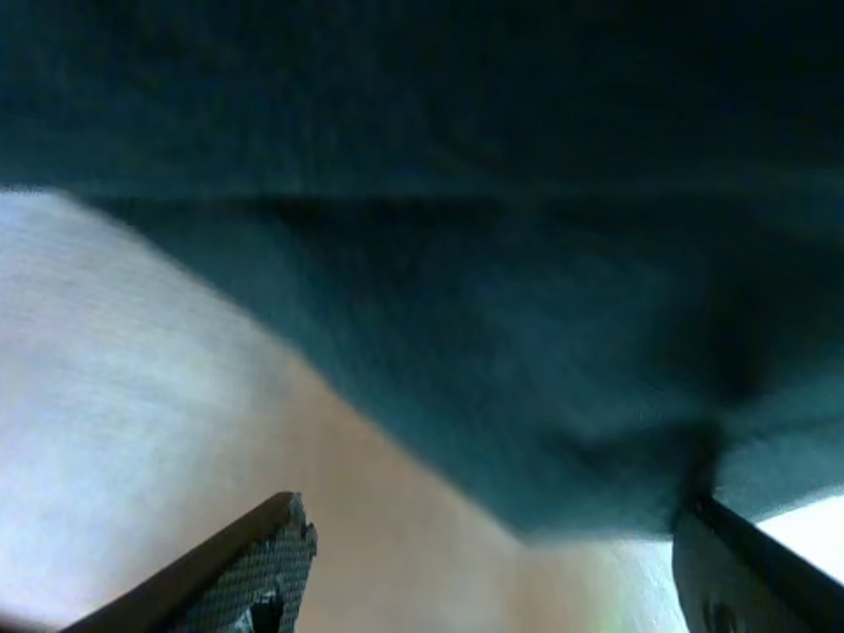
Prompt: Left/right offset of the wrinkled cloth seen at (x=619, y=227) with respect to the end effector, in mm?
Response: right: 18

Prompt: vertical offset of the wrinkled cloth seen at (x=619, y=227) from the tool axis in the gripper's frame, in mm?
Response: up: 49

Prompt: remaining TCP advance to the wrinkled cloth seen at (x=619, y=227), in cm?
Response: 0.5

